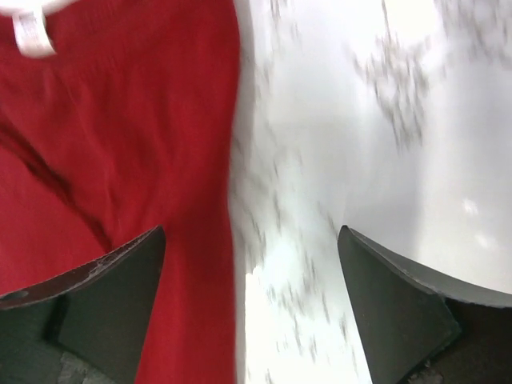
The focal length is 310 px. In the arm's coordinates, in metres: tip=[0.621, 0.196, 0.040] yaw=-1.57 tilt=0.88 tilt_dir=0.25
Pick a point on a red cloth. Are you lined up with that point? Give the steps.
Red cloth: pixel (116, 122)
Spot straight below the gripper: (261, 230)
Offset right in the picture ≈ -0.080 m
Offset up in the picture ≈ 0.061 m
Picture right, in the arm's axes = (cos(yaw), sin(yaw)) = (cos(-1.57), sin(-1.57)) = (0.001, -1.000)
Picture up, in the arm's axes = (-sin(yaw), cos(yaw)) = (1.000, 0.001)
Move = offset right · picture right + offset up · picture up = -0.080 · (0.001, -1.000) + 0.061 · (1.000, 0.001) = (0.061, 0.080) m
New position = tip + move = (0.621, 0.196) + (0.061, 0.080) = (0.682, 0.276) m
Length of the move = √(0.061² + 0.080²) = 0.101 m
Lined up (within 0.02 m)? 0.101 ≥ 0.02, so no
